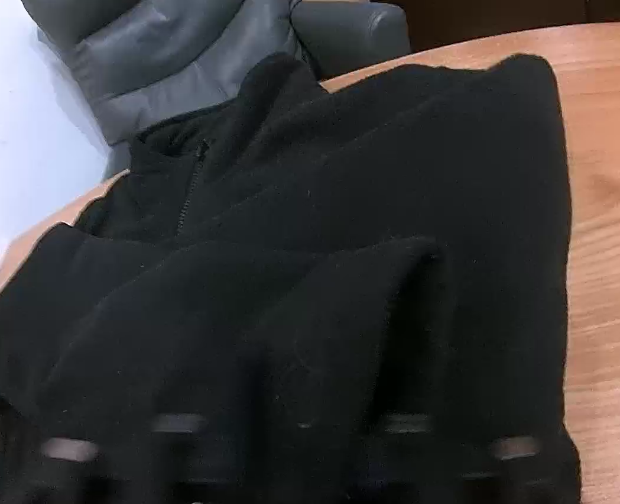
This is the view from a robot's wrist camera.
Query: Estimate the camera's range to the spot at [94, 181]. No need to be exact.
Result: 0.94 meters.
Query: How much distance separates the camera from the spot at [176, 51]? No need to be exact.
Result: 0.74 meters.
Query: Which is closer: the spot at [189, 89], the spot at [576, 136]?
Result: The spot at [576, 136].
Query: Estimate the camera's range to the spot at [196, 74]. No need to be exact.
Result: 0.78 meters.
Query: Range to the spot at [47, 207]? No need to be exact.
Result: 0.82 meters.
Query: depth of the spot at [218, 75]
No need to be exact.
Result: 0.78 meters.
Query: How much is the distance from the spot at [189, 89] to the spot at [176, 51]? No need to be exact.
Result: 0.11 meters.
